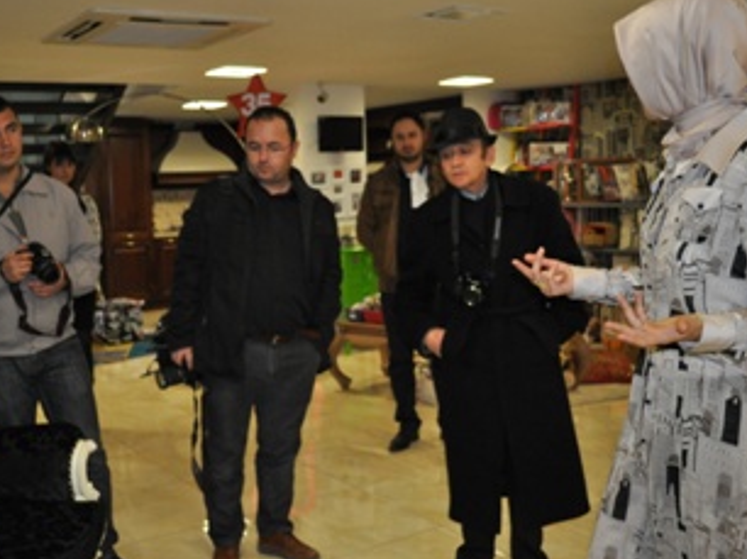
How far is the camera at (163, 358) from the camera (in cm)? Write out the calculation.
Endpoints: (158, 322), (193, 385)
Physical size: about 27.1 cm
Apparent size = sqrt((193 - 158)^2 + (385 - 322)^2) = 72 px
Focal length: about 910 px
Depth = focal length * physical size / apparent size = 910 * 27.1 / 72 = 342.5 cm
